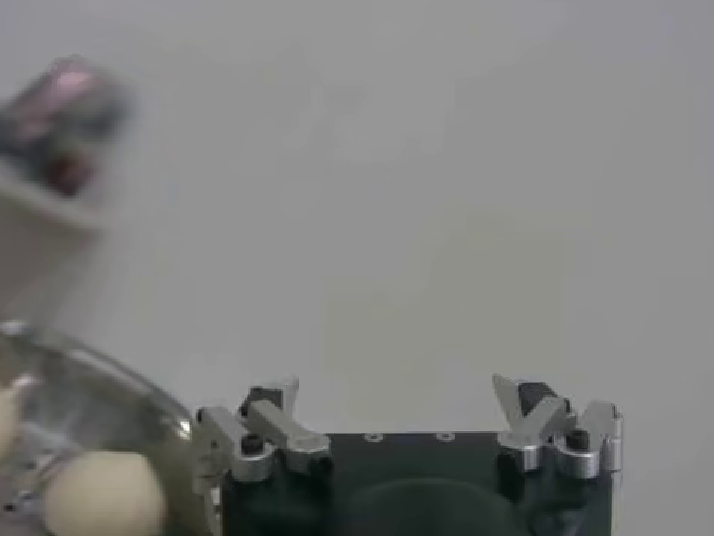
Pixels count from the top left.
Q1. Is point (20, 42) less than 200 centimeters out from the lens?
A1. yes

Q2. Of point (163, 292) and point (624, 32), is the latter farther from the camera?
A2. no

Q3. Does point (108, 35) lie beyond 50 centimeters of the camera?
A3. yes

